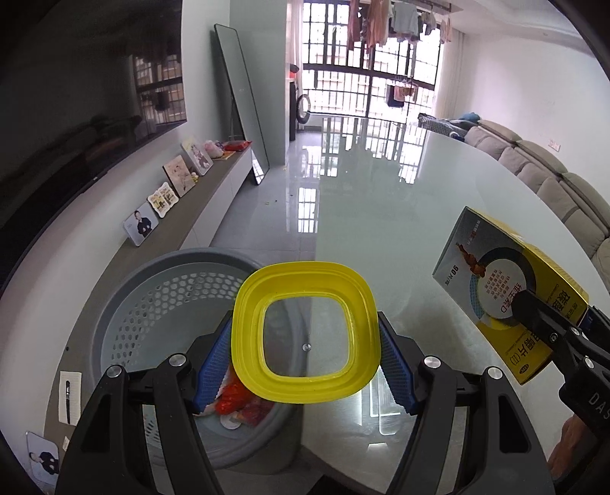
Could you estimate how far the spot at (385, 112) is from the camera? Tell me briefly.
Approximately 3.21 meters.
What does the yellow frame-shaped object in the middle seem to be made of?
Glossy plastic
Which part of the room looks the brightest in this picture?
The window area at the far end of the room looks the brightest.
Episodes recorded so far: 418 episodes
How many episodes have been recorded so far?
So far, 418 episodes have been recorded.
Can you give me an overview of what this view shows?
A gripper with black and blue fingers is at a yellow, rounded, square-shaped ring in a living room, and part of another black gripper is by a yellow and black box on the right. A grey basket with holes in its side sits on the left beside a long glossy pale table. Farther back there are a sofa, a leaning mirror and clothes hanging by a large window.
Tell me how far into the scene the desk at (400, 213) sits, measured from the camera. Tell me briefly.
About 0.33 meters from the camera.
